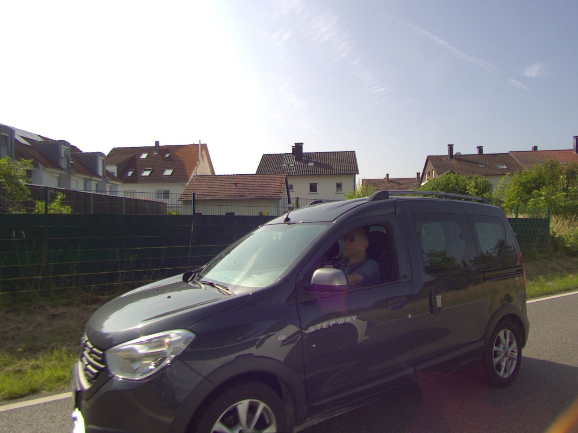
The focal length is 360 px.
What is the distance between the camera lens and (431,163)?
49697 mm

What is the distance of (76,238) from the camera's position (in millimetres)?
5969

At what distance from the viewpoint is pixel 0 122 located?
26.8 m

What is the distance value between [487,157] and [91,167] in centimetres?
4962

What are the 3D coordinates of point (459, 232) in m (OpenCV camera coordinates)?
(1.61, 0.14, 3.42)

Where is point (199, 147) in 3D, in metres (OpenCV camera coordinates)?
(-12.90, -9.54, 50.87)

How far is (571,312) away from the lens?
6332 mm

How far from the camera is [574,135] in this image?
163 feet

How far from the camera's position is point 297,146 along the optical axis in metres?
48.3

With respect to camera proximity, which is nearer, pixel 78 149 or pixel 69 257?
pixel 69 257

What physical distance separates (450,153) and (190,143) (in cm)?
3769

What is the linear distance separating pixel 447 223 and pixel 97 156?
134 ft

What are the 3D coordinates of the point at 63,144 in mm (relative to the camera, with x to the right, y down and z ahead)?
(-20872, -6380, 32174)

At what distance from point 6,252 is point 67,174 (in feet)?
105

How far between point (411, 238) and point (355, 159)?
43.9 m

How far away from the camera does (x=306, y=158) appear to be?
48.2 meters

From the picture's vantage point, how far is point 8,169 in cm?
808

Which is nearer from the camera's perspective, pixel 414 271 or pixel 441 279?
pixel 414 271

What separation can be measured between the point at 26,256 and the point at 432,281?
5.96m

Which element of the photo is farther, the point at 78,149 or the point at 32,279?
the point at 78,149

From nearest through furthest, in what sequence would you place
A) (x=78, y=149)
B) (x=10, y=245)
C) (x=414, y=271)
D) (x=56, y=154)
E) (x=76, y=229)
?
(x=414, y=271)
(x=10, y=245)
(x=76, y=229)
(x=56, y=154)
(x=78, y=149)

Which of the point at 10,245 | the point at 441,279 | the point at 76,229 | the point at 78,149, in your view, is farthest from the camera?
the point at 78,149

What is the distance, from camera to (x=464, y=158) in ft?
165
